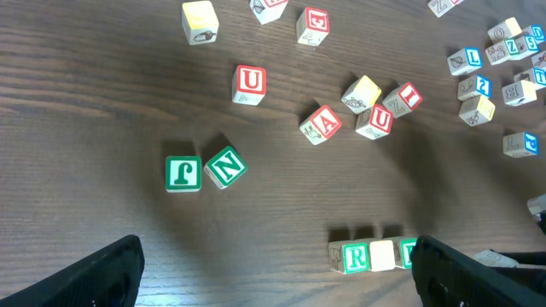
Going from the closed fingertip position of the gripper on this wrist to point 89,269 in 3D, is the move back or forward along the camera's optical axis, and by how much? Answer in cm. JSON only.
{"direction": "back", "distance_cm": 2.5}

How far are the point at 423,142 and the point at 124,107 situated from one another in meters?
0.373

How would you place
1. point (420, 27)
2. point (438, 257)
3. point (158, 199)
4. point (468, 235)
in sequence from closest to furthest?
point (438, 257), point (158, 199), point (468, 235), point (420, 27)

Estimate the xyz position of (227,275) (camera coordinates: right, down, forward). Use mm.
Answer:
(-47, 118, 269)

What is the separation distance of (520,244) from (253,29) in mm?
489

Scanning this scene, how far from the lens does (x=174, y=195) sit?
0.268m

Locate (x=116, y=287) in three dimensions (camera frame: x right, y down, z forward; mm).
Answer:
(-48, 40, 83)

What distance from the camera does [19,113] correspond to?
0.240m

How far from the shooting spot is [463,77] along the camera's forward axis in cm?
44.1

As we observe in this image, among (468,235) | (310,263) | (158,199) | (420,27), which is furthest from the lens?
(420,27)

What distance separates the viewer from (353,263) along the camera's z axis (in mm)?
283

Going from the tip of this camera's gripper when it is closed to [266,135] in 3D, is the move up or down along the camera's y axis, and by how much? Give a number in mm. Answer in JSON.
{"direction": "up", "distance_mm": 55}

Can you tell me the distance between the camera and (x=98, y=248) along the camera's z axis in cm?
23.9

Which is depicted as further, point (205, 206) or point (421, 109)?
point (421, 109)

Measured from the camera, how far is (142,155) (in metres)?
0.266

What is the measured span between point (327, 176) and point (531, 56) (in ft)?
1.669

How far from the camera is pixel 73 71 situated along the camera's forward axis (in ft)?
0.855

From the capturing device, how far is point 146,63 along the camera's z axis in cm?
28.4

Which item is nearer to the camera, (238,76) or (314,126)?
(238,76)

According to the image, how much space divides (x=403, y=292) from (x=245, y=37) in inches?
14.11

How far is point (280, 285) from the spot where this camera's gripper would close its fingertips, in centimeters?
21.3

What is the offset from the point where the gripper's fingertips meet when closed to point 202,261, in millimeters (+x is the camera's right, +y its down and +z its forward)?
(-69, 69, 169)

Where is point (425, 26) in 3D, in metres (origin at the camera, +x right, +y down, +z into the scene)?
(0.239, -0.205, 0.439)

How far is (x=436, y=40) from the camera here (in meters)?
0.441

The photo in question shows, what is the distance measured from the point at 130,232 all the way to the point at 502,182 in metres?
0.512

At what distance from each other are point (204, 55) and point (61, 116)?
0.488ft

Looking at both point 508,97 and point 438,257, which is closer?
point 438,257
